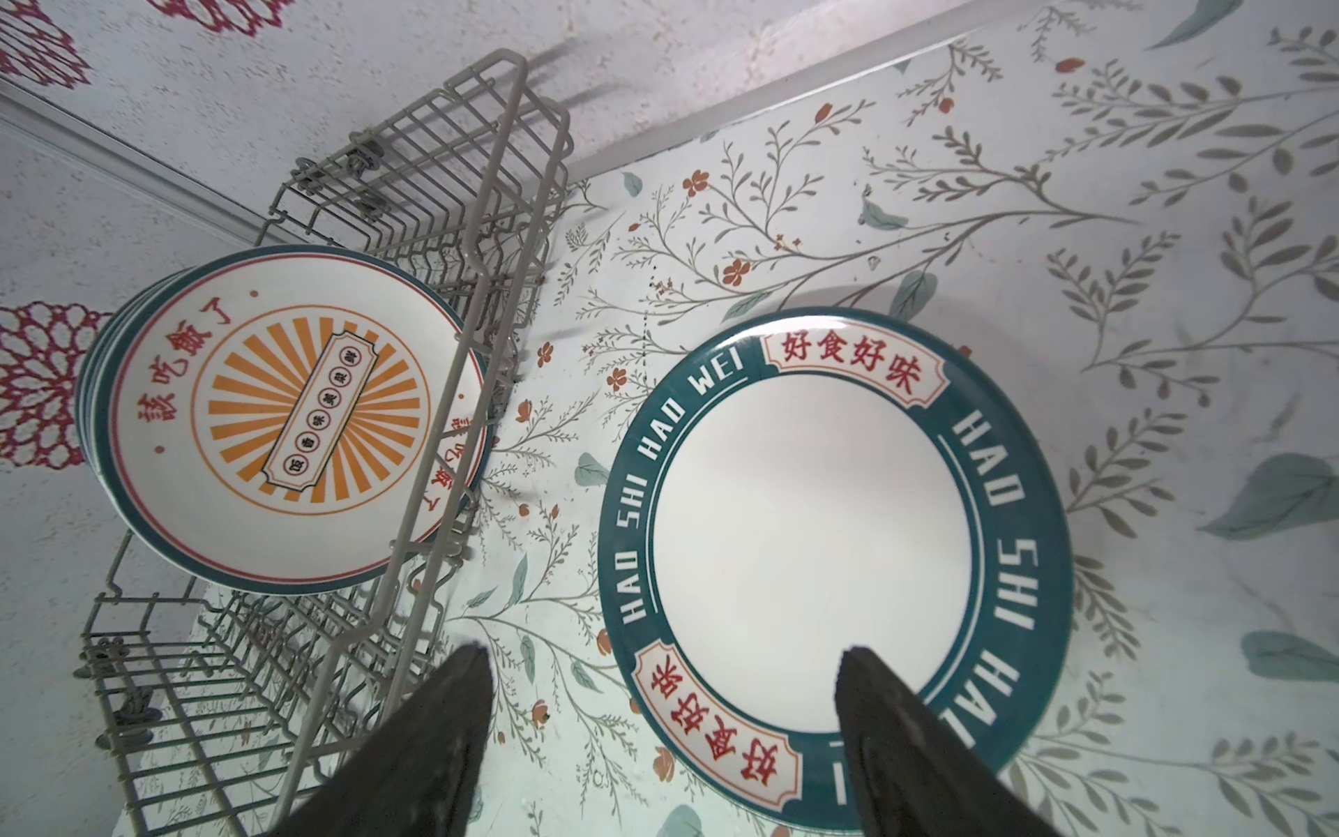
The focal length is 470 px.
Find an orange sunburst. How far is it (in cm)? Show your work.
Location: (289, 420)
Endpoints: (312, 306), (312, 513)
Size in the image = 513 - 306 = 207 px
Real size: about 11.0 cm
Distance = focal length * real size / size in the image = 470 * 11.0 / 207 = 25.0 cm
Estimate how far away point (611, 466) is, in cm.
24.1
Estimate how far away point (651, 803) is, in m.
0.200
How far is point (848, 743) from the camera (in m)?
0.089
